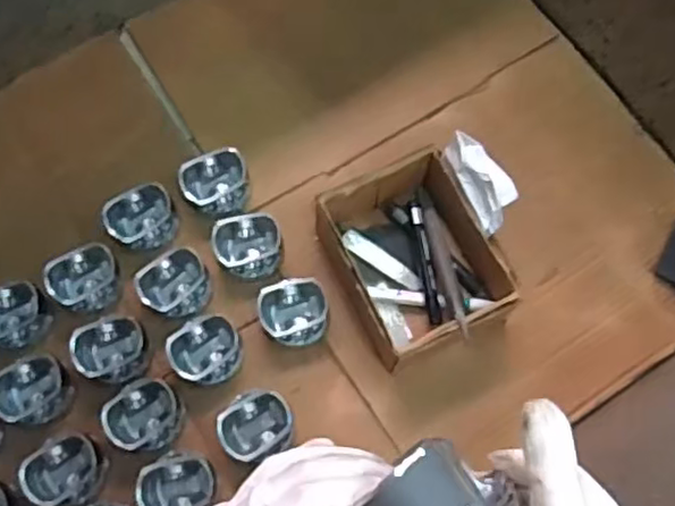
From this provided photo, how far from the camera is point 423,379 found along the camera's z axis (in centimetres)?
83.4

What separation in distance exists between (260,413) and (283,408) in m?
0.028

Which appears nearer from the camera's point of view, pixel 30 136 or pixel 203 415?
pixel 203 415

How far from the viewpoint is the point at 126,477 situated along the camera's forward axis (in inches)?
30.42

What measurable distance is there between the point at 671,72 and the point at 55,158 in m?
0.743

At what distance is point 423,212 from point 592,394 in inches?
10.91

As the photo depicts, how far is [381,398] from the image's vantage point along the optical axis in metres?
0.811

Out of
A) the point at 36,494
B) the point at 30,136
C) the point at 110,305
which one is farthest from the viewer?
the point at 30,136

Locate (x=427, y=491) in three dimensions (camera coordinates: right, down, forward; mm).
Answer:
(35, 92, 282)

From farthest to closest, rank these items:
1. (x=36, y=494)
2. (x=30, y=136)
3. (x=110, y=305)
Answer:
(x=30, y=136) → (x=110, y=305) → (x=36, y=494)

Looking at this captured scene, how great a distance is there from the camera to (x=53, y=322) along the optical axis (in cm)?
82.0

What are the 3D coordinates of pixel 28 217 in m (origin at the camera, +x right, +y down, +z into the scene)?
(-0.388, -0.045, 0.912)

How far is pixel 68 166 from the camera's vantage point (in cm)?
93.1

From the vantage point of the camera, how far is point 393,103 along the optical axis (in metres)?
0.930

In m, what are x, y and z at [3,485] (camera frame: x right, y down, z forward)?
(-0.346, 0.241, 0.754)

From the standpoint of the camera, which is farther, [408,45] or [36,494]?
[408,45]

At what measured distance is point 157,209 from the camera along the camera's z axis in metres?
0.865

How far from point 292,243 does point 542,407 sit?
61.1 cm

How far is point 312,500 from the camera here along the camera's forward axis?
28.0 cm

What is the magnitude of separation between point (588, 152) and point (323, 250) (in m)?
0.338

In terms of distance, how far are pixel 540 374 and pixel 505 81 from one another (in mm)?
362

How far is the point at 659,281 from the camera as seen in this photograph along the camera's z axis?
848 millimetres

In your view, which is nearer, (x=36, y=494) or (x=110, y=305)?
(x=36, y=494)
